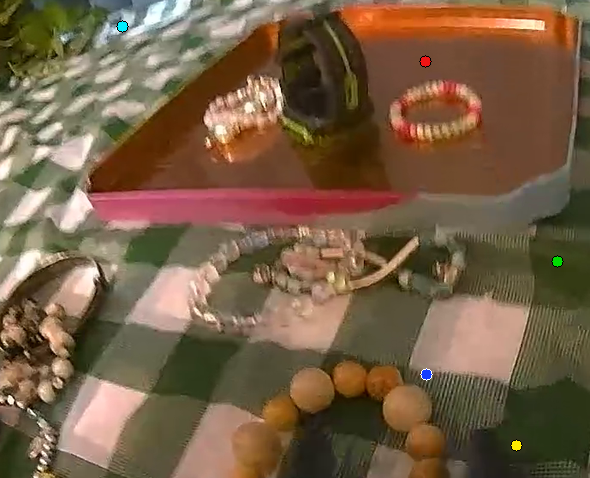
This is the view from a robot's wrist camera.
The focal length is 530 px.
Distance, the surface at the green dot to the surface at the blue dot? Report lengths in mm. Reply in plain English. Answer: Looks like 55mm.
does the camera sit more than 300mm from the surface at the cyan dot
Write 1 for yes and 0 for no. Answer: 1
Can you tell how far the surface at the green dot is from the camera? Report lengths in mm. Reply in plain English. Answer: Estimated at 149mm.
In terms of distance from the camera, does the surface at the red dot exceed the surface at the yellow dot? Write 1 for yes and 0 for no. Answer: 1
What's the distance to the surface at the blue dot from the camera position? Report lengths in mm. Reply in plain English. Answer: Looks like 143mm.
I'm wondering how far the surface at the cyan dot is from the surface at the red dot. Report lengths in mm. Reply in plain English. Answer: Close to 598mm.
